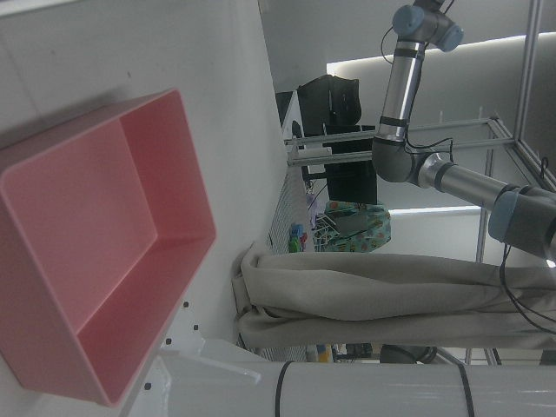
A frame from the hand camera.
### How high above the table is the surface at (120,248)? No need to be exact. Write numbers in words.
Zero centimetres

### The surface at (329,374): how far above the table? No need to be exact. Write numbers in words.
Twenty-seven centimetres

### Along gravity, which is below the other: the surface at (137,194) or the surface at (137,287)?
The surface at (137,194)

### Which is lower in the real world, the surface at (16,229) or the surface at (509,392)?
The surface at (16,229)

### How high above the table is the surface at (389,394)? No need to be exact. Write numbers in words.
Thirty-five centimetres

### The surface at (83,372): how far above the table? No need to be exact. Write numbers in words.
Nine centimetres

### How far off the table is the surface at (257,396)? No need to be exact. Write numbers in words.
Sixteen centimetres

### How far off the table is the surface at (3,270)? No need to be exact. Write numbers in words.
Six centimetres

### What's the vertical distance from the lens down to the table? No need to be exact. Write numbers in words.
Thirty-five centimetres

